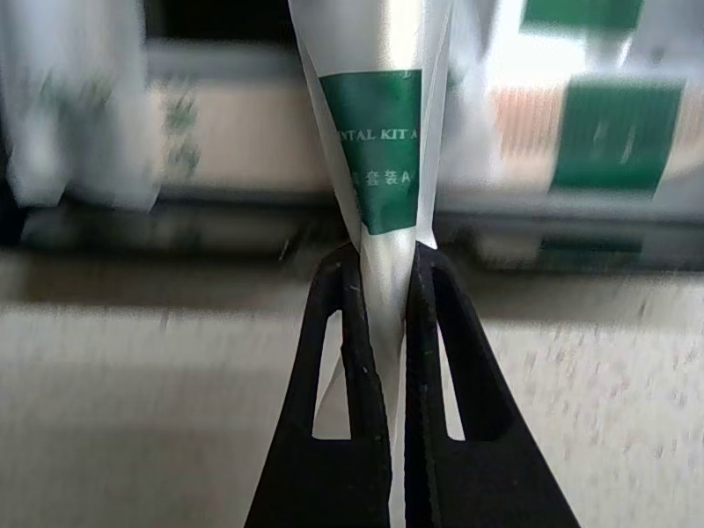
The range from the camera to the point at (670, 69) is 146 millimeters.
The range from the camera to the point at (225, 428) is 210 millimeters.
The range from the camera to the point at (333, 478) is 76 millimeters.
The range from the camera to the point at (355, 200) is 119 millimeters.
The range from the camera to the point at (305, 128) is 152 millimeters.
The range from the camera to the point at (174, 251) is 134 millimeters.
